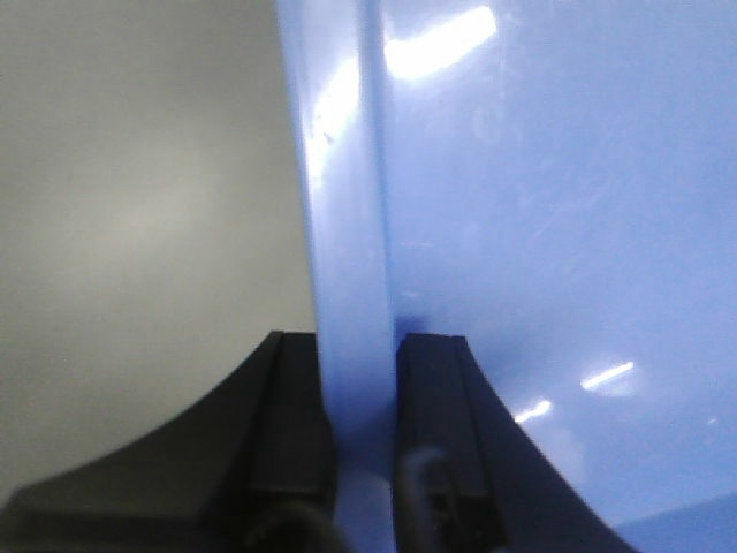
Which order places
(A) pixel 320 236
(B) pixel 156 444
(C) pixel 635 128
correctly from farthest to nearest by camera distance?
(C) pixel 635 128, (A) pixel 320 236, (B) pixel 156 444

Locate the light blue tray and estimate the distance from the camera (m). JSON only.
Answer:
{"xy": [552, 209], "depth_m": 0.129}

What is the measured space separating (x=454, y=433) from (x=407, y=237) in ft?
0.190

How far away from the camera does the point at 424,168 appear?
0.126 m

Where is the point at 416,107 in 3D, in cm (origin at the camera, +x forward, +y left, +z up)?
(12.1, -1.3, 3.0)

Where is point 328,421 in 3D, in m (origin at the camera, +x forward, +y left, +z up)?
(0.090, 0.004, -0.027)

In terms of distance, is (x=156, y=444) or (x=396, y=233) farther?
(x=396, y=233)

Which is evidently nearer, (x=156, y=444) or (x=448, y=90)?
(x=156, y=444)

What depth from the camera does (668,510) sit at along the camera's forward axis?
0.540 ft

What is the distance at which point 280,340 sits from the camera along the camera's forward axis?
0.353 ft

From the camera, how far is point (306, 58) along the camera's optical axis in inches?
3.44

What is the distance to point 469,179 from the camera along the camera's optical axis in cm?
12.6

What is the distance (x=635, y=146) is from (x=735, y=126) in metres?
0.021

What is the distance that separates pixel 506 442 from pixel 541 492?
0.44 inches

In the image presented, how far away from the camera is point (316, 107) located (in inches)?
3.55

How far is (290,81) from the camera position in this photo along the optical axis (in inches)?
3.54

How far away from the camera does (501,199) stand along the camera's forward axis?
0.128 meters
